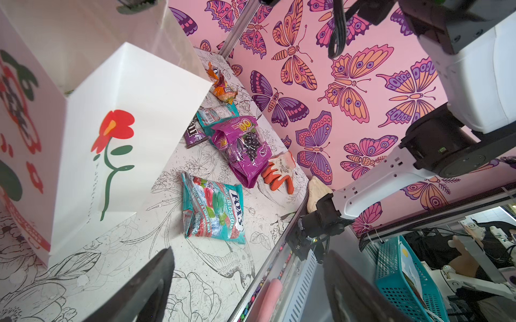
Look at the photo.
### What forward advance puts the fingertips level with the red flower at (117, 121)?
6.8 cm

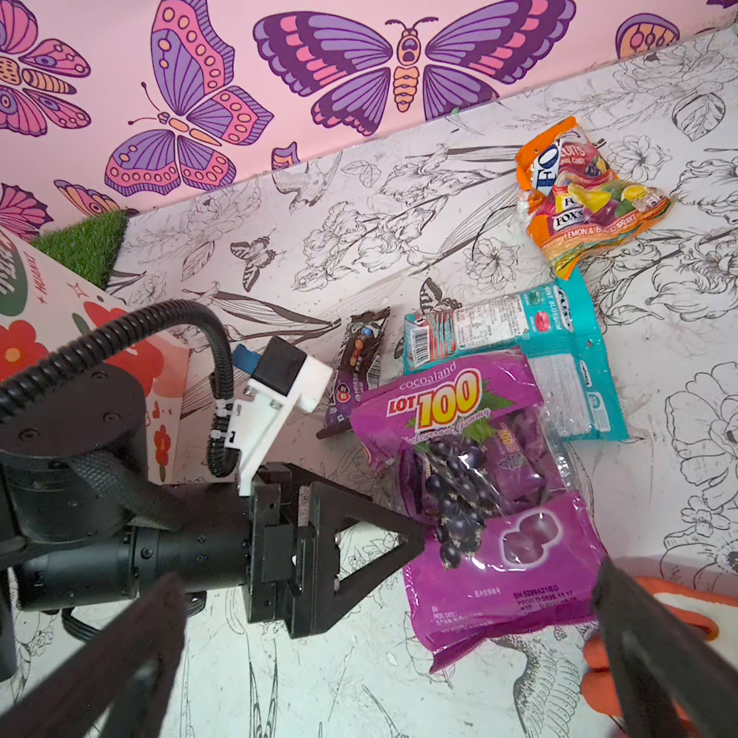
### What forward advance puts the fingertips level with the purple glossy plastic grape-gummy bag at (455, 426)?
15.5 cm

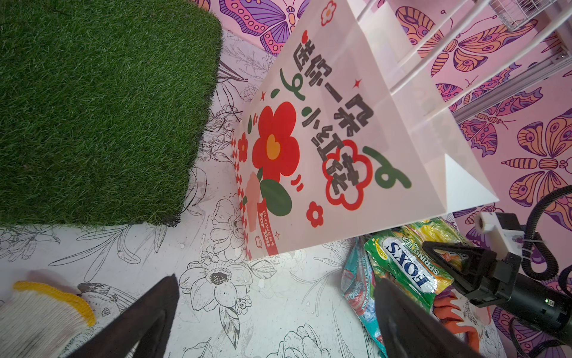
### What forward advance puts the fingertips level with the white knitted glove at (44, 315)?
5.1 cm

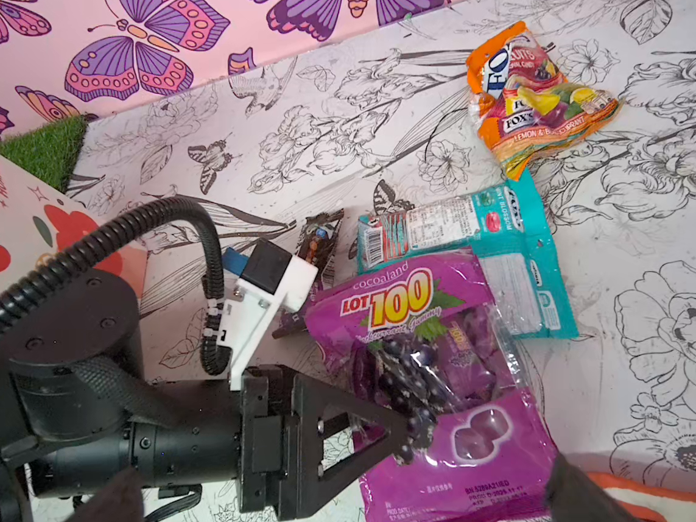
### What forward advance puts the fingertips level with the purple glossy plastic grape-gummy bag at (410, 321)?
15.8 cm

